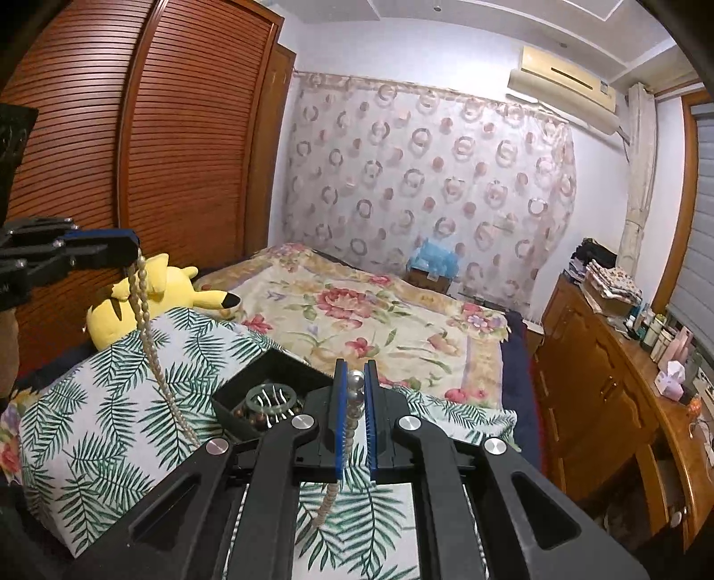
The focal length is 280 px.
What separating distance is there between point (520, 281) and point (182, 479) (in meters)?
2.19

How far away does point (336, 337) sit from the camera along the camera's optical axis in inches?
39.04

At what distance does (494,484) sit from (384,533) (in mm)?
270

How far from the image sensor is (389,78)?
1.59m

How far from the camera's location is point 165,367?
367 mm

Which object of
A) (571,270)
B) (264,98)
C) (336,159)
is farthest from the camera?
(336,159)

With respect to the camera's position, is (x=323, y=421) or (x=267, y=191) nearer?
(x=323, y=421)

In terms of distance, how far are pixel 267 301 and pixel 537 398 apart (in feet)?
5.91

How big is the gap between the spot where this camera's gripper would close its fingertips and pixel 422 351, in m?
0.92

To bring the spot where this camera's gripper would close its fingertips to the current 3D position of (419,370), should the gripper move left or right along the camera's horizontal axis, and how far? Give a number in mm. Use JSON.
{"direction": "right", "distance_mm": 217}

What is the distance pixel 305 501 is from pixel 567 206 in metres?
2.20

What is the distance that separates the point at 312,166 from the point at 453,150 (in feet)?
3.71

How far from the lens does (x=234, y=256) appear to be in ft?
4.59

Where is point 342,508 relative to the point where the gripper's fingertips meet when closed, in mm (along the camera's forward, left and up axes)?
(116, 16, -198)

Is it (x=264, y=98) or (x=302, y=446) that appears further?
(x=264, y=98)

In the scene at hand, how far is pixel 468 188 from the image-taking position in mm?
1757

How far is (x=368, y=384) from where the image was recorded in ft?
0.34

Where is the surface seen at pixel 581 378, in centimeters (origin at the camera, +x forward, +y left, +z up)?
(106.4, -121.7, -41.5)

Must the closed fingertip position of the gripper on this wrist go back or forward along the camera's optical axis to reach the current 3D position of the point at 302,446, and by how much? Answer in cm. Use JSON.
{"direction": "back", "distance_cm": 5.7}

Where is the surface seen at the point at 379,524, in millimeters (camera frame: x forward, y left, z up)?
(232, -27, -250)

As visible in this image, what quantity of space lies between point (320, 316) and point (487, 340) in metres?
0.75

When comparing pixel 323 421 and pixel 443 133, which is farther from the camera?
pixel 443 133

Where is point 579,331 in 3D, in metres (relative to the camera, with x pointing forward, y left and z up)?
(1.231, -1.339, -0.183)

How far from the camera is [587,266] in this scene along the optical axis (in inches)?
49.22

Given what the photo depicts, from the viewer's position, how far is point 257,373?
0.37 m

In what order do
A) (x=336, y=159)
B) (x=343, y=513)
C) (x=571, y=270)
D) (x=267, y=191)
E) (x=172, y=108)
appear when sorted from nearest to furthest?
(x=343, y=513)
(x=172, y=108)
(x=571, y=270)
(x=336, y=159)
(x=267, y=191)

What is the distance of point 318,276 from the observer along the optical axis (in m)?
1.44
